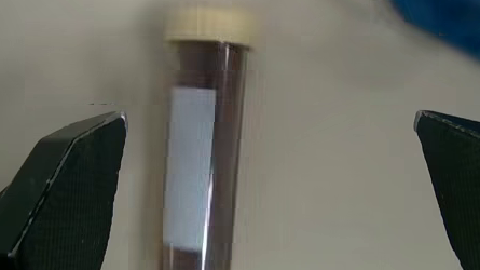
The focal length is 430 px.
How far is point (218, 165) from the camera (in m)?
0.15
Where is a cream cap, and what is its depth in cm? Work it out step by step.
Location: (190, 23)
Endpoints: (210, 40), (212, 7)
Apparent span = sqrt((212 - 210)**2 + (40 - 7)**2) = 33 px
Physical span ~ 1.2 cm
Distance from the camera = focal length * physical span / apparent span = 430 * 1.2 / 33 = 15.6 cm
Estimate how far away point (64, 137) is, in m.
0.08
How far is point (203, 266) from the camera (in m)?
0.15
